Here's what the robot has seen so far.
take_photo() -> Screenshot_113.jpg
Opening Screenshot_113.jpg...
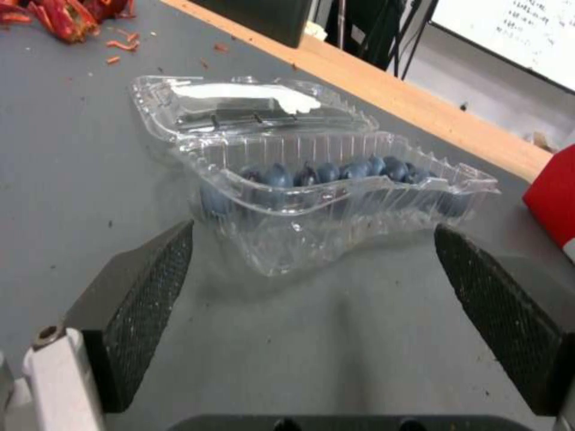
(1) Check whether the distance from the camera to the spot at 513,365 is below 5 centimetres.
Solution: no
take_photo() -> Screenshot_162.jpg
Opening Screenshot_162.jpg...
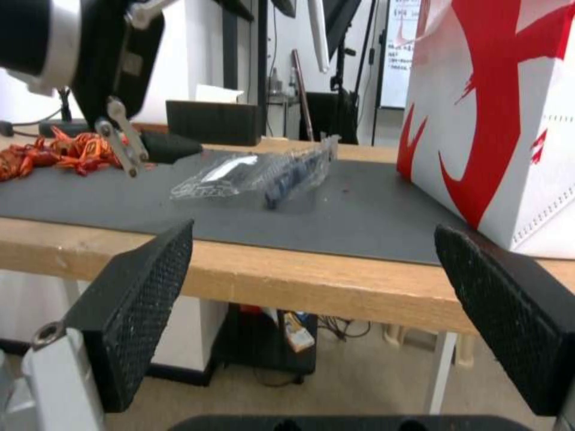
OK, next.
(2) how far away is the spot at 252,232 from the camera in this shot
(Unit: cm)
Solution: 29.7
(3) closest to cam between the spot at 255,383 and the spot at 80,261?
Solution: spot at 80,261
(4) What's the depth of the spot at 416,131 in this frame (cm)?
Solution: 44.4
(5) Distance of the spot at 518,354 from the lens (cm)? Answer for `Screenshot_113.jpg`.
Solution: 7.7
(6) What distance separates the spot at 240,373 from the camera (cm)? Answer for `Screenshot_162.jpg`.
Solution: 120.2
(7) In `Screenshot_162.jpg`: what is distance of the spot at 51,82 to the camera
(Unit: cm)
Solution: 16.5
